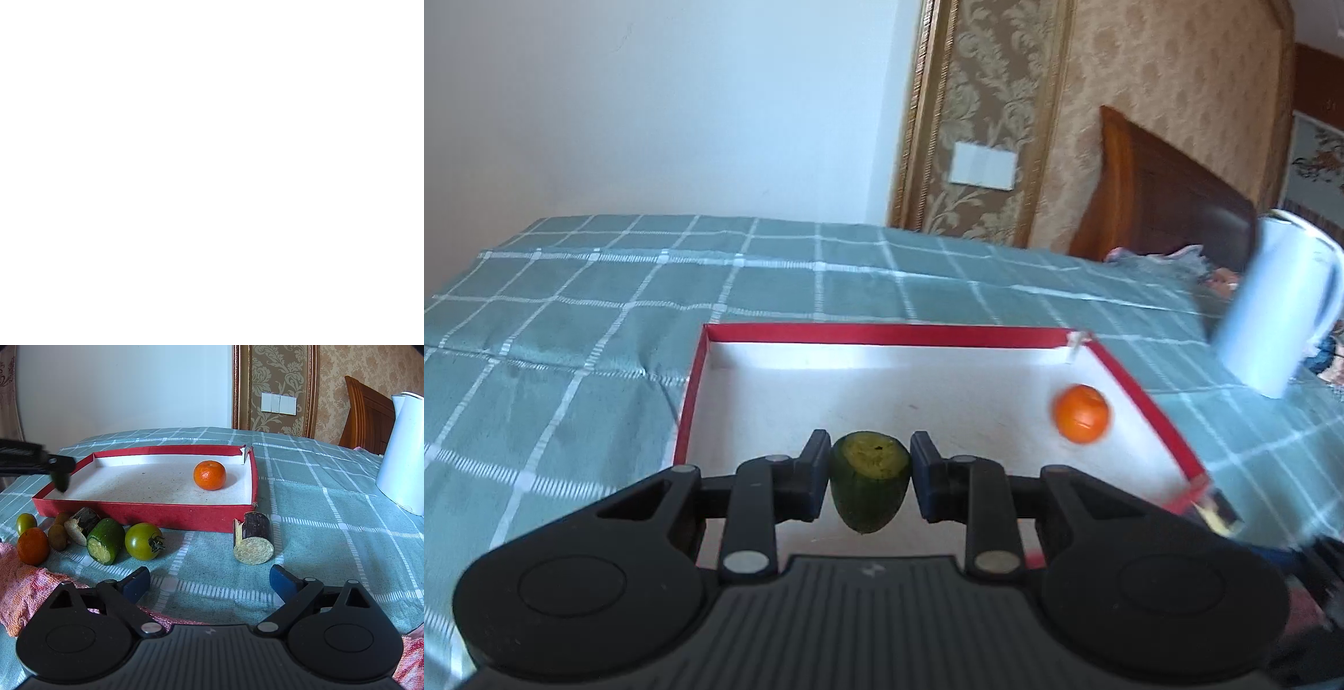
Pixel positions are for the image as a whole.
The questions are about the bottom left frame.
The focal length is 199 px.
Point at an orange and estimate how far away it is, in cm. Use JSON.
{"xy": [210, 475], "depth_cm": 25.1}
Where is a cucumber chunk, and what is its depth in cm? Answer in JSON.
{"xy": [106, 541], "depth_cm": 15.7}
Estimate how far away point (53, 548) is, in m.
0.177
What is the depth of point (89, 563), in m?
0.164
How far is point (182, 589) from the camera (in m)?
0.148
